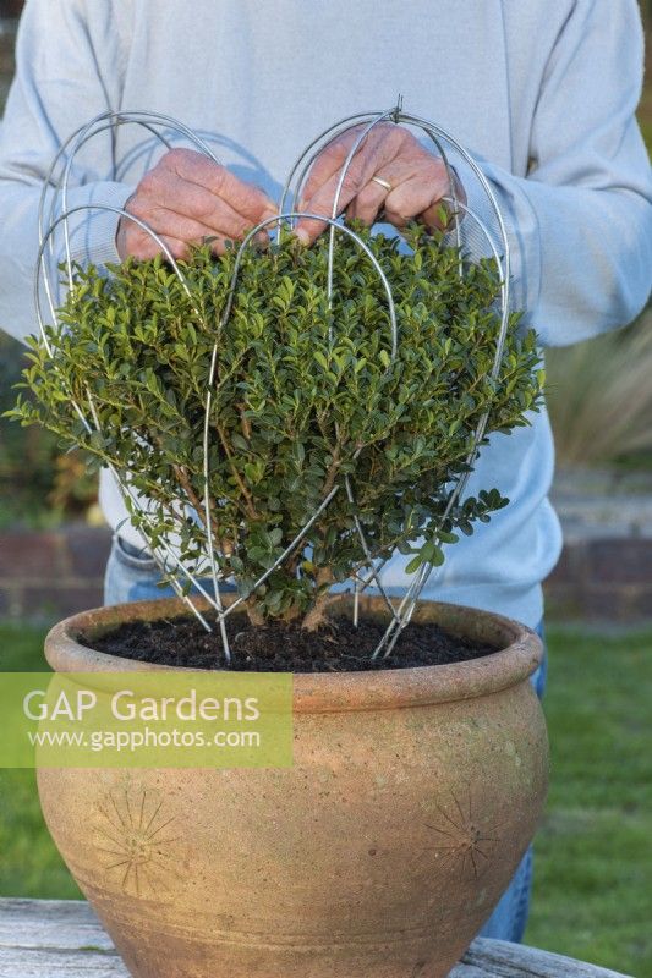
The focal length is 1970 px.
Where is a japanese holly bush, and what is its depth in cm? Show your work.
Position in the image: (290, 404)
Edges: (18, 400), (532, 407)
Size in pixels = sqrt((532 - 18)^2 + (407 - 400)^2) = 514 px
Real size: about 32.3 cm
Depth = focal length * real size / size in pixels = 1970 * 32.3 / 514 = 123.8 cm
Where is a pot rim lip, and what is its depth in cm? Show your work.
Position in the image: (328, 682)
Edges: (45, 646), (533, 671)
Size in pixels = sqrt((533 - 45)^2 + (671 - 646)^2) = 489 px
Real size: about 29.7 cm
Depth = focal length * real size / size in pixels = 1970 * 29.7 / 489 = 119.7 cm
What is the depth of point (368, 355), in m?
1.195
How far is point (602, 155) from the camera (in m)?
1.475
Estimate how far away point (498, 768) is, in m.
1.206
